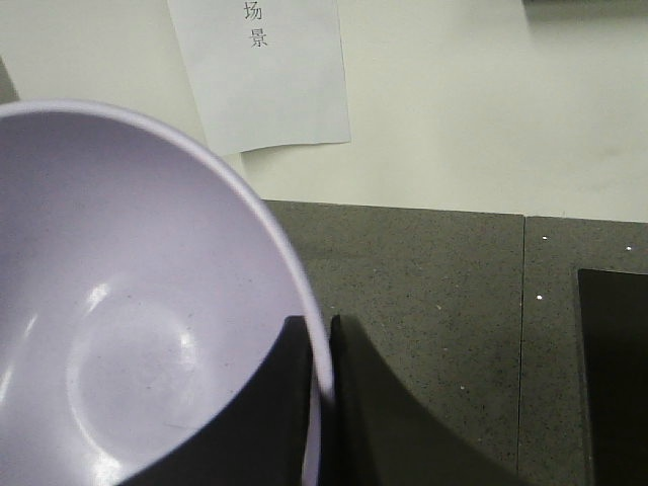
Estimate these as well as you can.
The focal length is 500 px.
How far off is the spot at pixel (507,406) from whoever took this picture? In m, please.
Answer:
0.497 metres
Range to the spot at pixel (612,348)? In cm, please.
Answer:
52.3 centimetres
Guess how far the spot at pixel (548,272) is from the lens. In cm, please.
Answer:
62.7 centimetres
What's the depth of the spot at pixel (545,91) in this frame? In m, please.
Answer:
0.609 metres
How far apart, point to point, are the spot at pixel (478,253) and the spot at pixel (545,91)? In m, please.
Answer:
0.219 metres
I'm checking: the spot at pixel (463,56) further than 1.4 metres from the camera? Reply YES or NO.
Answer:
NO
